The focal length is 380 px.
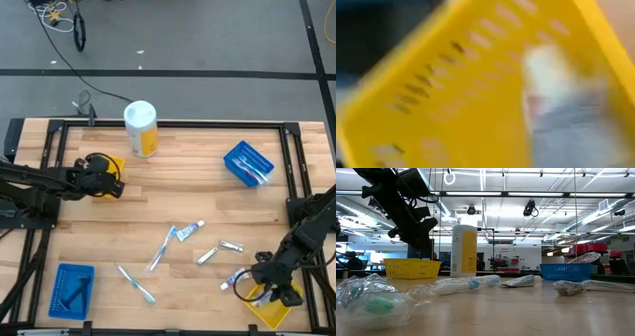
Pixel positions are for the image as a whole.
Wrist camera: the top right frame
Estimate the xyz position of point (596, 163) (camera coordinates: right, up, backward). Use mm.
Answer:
(36, -26, -120)

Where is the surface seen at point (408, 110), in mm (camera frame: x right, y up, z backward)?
(-33, -12, -160)

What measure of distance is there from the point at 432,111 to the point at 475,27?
2.06 inches

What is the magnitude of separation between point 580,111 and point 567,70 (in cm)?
1.5

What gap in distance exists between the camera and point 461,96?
6.45 inches

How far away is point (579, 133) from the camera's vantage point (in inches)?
4.78

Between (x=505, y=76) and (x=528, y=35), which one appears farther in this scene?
(x=505, y=76)

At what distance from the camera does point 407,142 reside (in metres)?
0.165

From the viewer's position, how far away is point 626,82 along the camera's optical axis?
9.6 cm

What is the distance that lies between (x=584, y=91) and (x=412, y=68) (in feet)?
0.202

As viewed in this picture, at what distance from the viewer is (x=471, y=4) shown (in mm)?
121

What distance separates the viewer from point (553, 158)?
0.126 metres

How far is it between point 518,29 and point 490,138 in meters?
0.057

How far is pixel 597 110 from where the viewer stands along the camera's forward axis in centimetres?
12.1

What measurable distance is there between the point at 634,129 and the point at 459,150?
84 millimetres

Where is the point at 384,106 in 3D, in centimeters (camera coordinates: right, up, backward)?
(-4.1, -0.9, -15.2)

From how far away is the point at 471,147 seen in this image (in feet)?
0.577

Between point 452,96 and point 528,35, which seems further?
point 452,96

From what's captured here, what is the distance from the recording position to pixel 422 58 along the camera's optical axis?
136 millimetres
